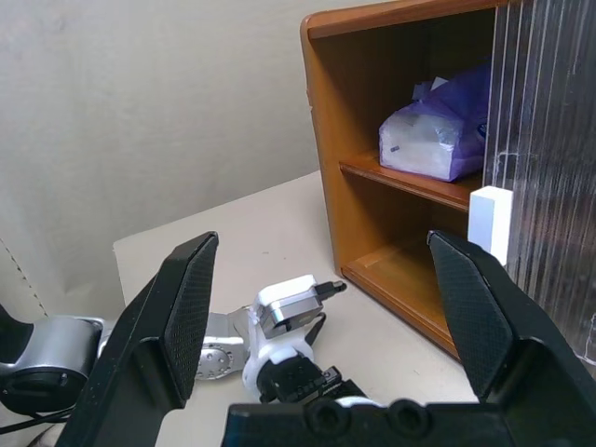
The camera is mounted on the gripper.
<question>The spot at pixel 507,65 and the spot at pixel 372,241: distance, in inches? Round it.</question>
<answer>11in</answer>
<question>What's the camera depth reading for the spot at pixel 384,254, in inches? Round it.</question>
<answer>18in</answer>
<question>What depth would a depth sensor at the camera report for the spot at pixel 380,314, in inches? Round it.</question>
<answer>15in</answer>
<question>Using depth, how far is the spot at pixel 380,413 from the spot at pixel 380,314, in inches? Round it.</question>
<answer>14in</answer>
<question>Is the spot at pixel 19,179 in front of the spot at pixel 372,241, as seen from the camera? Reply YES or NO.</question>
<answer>NO</answer>
